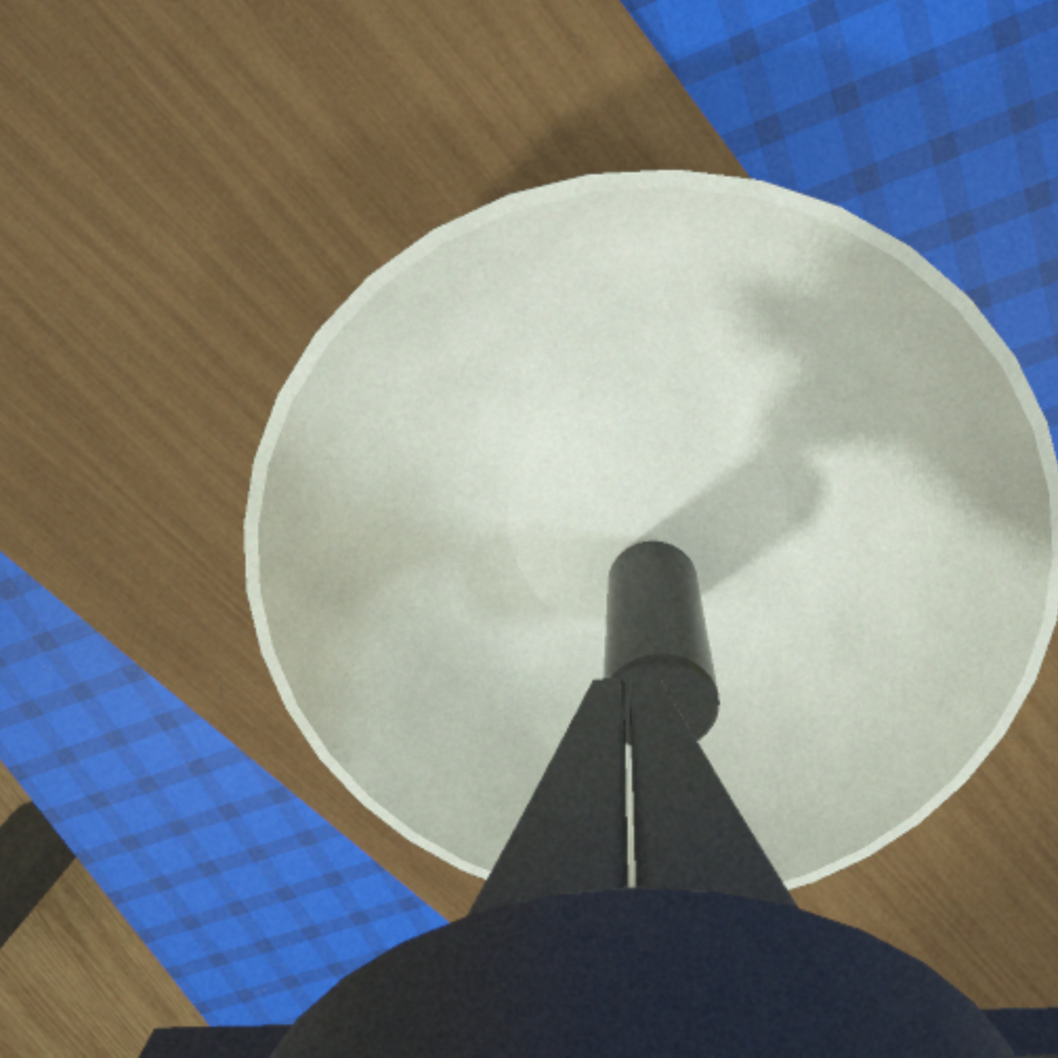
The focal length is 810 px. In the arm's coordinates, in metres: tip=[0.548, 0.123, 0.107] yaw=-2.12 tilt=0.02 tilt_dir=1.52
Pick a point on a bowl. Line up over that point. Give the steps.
Bowl: pixel (693, 433)
Going straight down, the gripper lands at: (627, 666)
Offset right in the picture: about 0.020 m
Offset up in the picture: about 0.033 m
Picture right, in the arm's axes = (cos(yaw), sin(yaw)) = (cos(-2.12), sin(-2.12)) = (-0.522, -0.853)
Picture up, in the arm's axes = (-sin(yaw), cos(yaw)) = (0.853, -0.522)
Move = offset right * picture right + offset up * picture up = 0.020 * (-0.522, -0.853) + 0.033 * (0.853, -0.522) = (0.018, -0.034) m
Target = tip + move = (0.548, 0.123) + (0.018, -0.034) = (0.566, 0.089) m
Distance to move = sqrt(0.018^2 + (-0.034)^2) = 0.038 m
Lined up before the move (within 0.02 m)? 0.038 >= 0.02, so no
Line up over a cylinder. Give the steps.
Cylinder: pixel (660, 630)
Going straight down, the gripper lands at: (627, 666)
Offset right in the picture: about 0.008 m
Offset up in the picture: about 0.002 m
Picture right, in the arm's axes = (cos(yaw), sin(yaw)) = (cos(-2.12), sin(-2.12)) = (-0.522, -0.853)
Picture up, in the arm's axes = (-sin(yaw), cos(yaw)) = (0.853, -0.522)
Move = offset right * picture right + offset up * picture up = 0.008 * (-0.522, -0.853) + 0.002 * (0.853, -0.522) = (-0.002, -0.008) m
Target = tip + move = (0.548, 0.123) + (-0.002, -0.008) = (0.546, 0.115) m
Distance to move = sqrt((-0.002)^2 + (-0.008)^2) = 0.008 m
Lined up before the move (within 0.02 m)? 0.008 < 0.02, so yes
